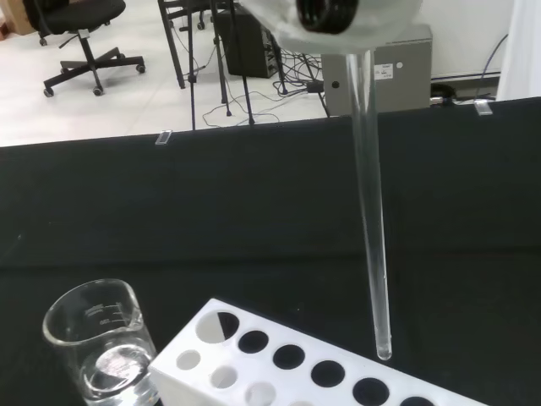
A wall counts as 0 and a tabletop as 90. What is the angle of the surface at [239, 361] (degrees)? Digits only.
88
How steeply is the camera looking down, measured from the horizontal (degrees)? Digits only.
33
